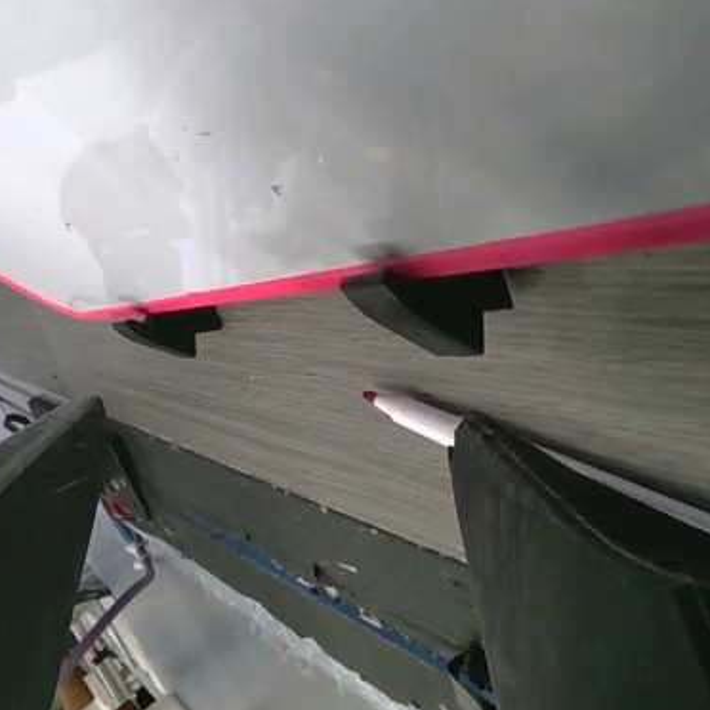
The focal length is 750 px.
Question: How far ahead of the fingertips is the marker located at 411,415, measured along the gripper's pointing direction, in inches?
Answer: Approx. 1.3 in

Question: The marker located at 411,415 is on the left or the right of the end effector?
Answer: Right

